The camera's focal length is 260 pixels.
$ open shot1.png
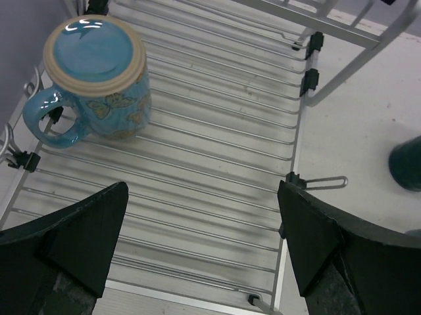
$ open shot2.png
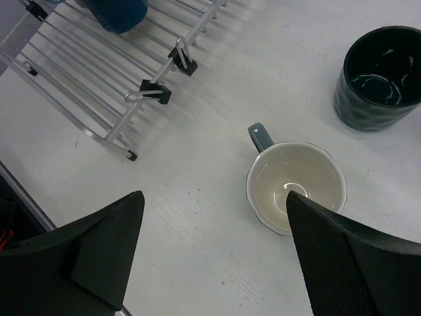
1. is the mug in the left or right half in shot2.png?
right
